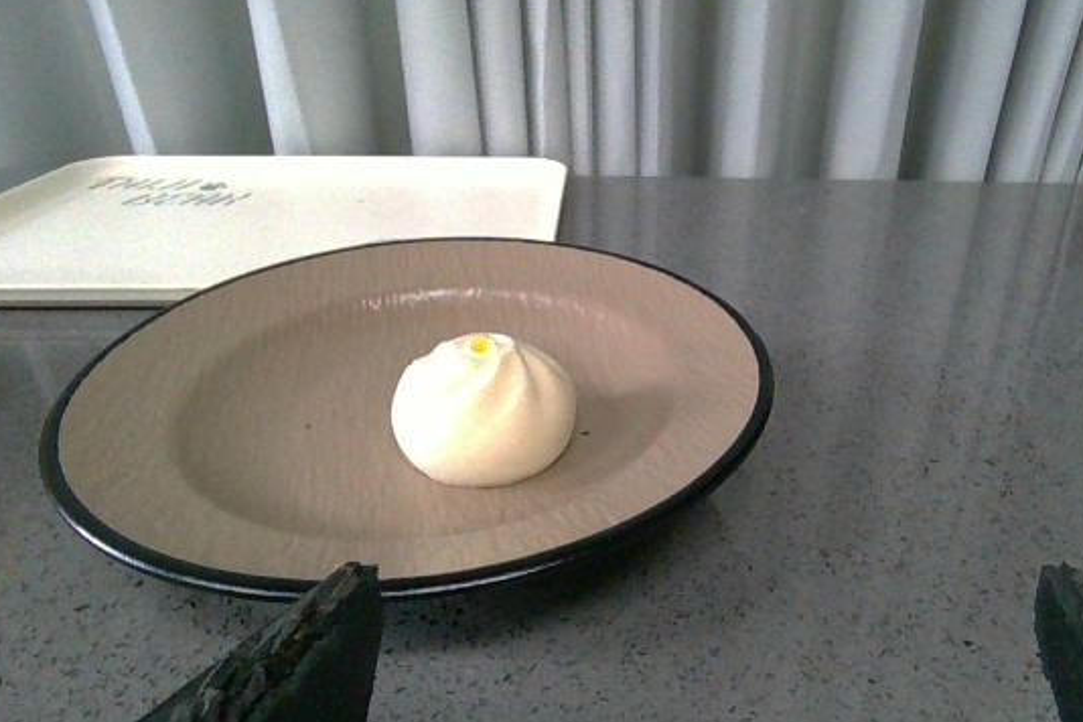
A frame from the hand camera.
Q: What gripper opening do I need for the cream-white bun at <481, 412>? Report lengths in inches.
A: 2.2 inches
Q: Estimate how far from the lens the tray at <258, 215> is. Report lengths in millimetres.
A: 556 millimetres
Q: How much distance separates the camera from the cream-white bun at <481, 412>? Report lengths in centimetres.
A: 23.8 centimetres
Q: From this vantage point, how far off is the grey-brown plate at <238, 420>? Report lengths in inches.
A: 10.7 inches
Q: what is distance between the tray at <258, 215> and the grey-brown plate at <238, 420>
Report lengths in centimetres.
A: 34.0 centimetres
